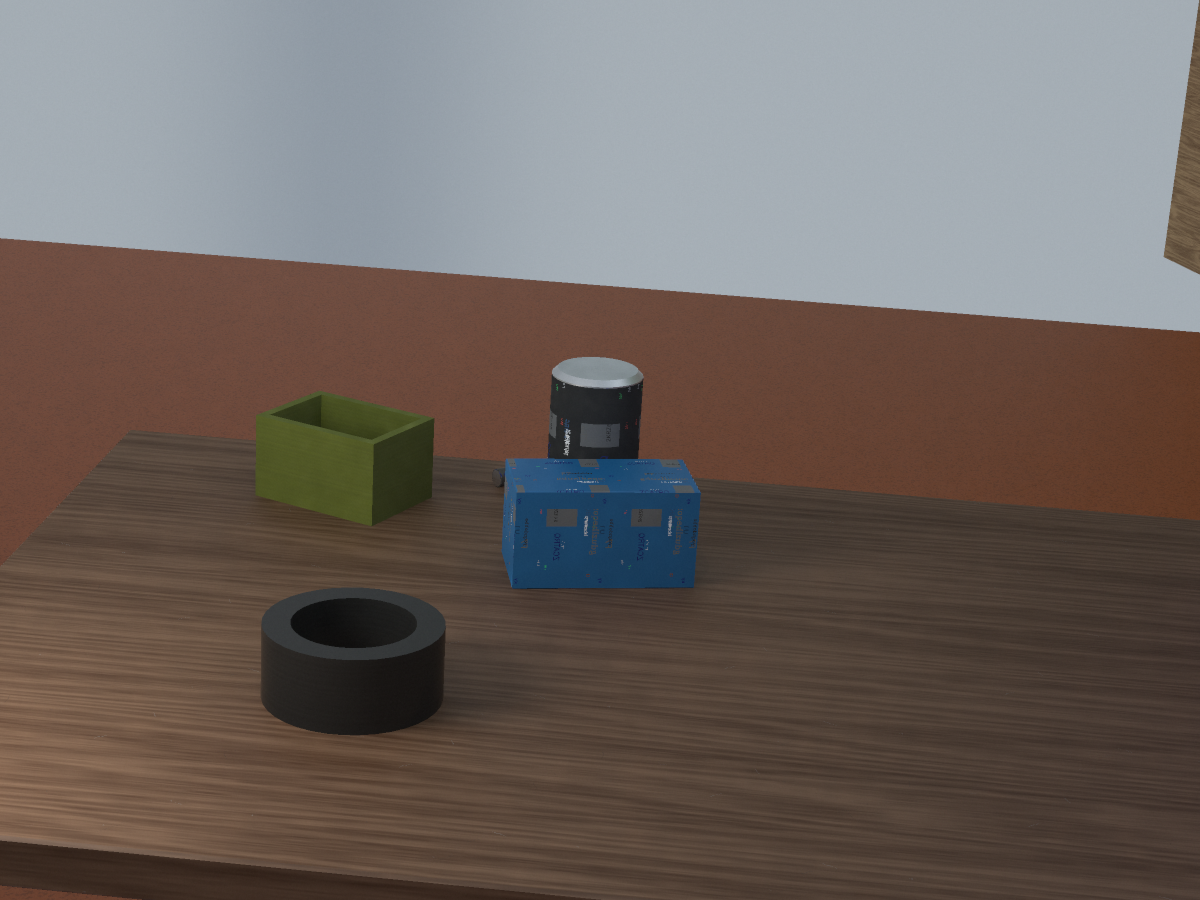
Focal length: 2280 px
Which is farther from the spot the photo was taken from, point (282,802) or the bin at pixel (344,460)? bin at pixel (344,460)
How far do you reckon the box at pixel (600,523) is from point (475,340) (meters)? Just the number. 4.01
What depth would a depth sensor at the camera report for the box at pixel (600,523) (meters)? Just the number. 1.55
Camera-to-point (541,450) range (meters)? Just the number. 4.78
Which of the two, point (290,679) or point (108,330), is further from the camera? point (108,330)
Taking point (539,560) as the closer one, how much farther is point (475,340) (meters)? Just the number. 3.99
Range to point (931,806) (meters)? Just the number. 1.29
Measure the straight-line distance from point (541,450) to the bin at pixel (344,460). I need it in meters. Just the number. 3.13
